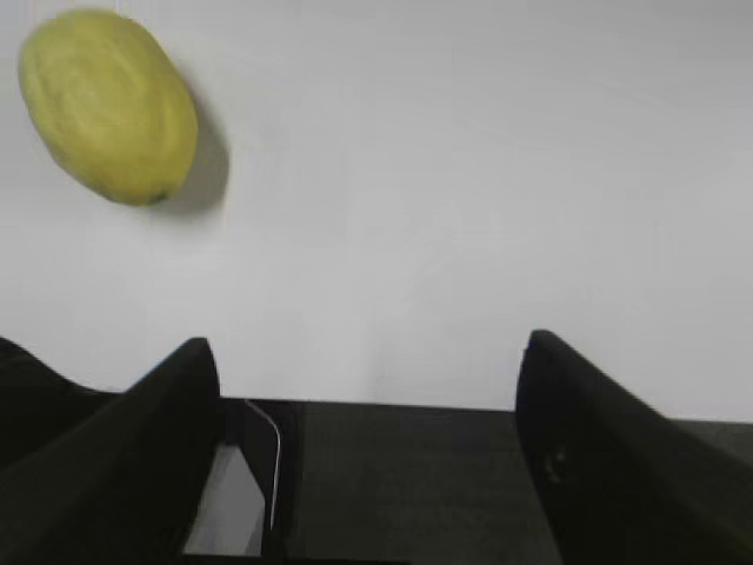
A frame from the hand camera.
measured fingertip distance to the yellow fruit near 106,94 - 7.0 inches
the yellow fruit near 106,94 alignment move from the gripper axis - 4.0 inches left, then 1.5 inches up
